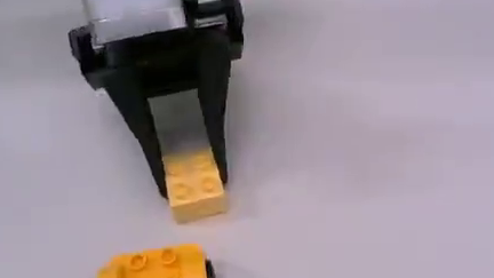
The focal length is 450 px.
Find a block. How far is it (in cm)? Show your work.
Position in the image: (197, 195)
Opposite edges: (190, 154), (201, 217)
Size in pixels = √((201 - 190)² + (217 - 154)²) = 64 px
Physical size ≈ 3.9 cm
Distance = focal length · physical size / size in pixels = 450 · 3.9 / 64 = 27.4 cm
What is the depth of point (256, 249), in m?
0.257
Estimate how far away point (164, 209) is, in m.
0.277
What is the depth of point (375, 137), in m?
0.299
